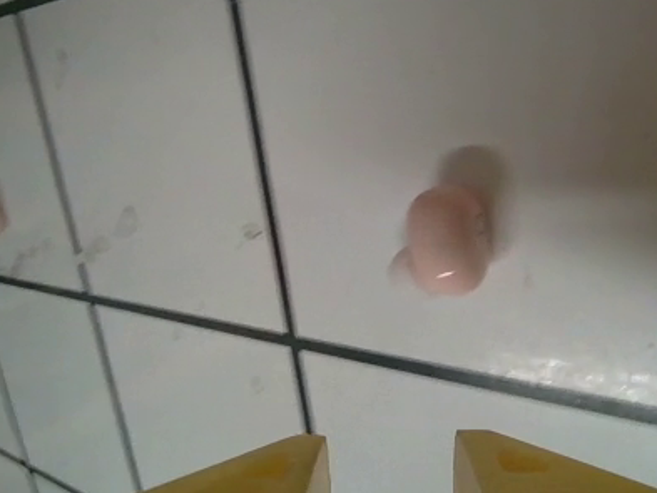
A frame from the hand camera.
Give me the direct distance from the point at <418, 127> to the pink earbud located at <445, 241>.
~0.024 m

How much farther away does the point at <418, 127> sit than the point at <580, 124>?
0.021 m, approximately.

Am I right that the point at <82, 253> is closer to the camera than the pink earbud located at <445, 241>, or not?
No

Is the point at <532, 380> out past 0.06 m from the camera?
Yes

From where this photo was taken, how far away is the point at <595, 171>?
0.111 m, roughly.

